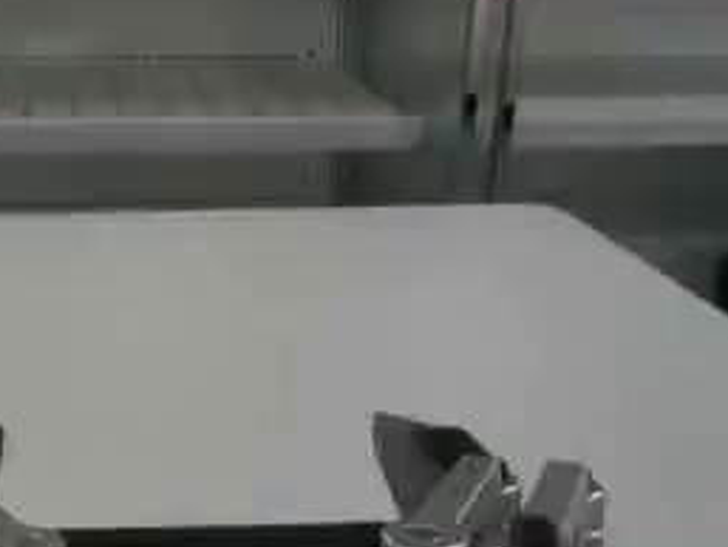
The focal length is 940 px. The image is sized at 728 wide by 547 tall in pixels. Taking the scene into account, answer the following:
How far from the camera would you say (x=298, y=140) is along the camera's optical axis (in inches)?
44.69

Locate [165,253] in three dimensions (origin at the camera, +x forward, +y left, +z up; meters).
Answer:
(0.518, 0.112, 0.011)

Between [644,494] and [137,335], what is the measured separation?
21.3cm

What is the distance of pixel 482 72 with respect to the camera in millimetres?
1061

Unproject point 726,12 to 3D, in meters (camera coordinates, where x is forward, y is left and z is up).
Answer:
(1.627, -0.564, 0.417)

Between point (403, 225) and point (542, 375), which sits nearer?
point (542, 375)

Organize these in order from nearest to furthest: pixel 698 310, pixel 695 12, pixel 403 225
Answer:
pixel 698 310 < pixel 403 225 < pixel 695 12

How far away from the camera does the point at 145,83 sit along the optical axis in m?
1.251

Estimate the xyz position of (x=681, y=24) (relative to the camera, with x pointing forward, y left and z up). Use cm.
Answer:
(161.2, -49.2, 39.8)

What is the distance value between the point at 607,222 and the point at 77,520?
1465mm

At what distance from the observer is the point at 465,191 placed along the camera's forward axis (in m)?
1.119

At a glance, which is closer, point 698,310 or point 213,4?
point 698,310

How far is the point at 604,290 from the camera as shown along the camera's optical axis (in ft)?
1.708

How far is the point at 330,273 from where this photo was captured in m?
0.511

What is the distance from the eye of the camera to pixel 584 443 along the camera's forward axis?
0.368m

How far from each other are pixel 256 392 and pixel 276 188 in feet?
3.727

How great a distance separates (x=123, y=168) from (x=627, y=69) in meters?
0.797

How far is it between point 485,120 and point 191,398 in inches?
30.49

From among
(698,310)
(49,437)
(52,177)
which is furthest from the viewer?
(52,177)

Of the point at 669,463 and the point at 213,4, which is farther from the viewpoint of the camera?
the point at 213,4

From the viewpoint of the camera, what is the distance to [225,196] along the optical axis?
1.479 meters

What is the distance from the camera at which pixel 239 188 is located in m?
1.480

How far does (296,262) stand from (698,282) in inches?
51.63
